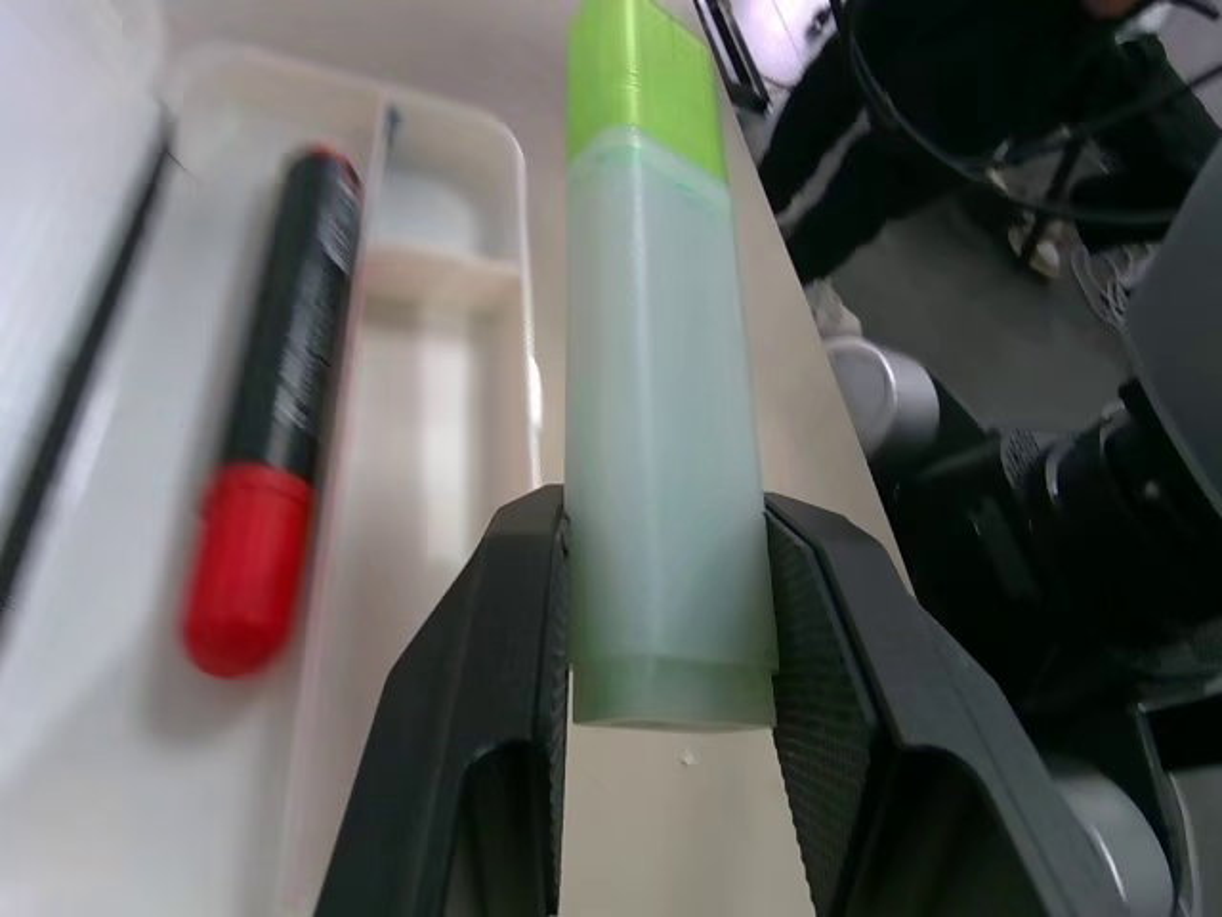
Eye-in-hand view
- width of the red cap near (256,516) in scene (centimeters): 1.6
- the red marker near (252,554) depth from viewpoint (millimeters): 122
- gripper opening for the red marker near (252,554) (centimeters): 1.6
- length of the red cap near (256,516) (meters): 0.035
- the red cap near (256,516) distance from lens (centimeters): 12.5
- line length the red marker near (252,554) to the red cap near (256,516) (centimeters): 0.7
